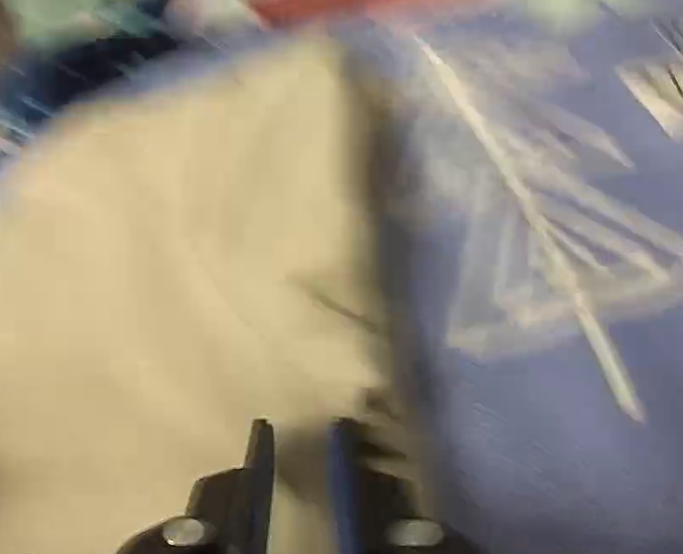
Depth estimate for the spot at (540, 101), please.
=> 191 mm
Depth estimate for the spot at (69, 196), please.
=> 253 mm
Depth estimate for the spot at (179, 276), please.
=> 179 mm
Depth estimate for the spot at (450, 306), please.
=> 149 mm
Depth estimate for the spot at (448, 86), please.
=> 217 mm
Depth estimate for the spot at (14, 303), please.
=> 207 mm
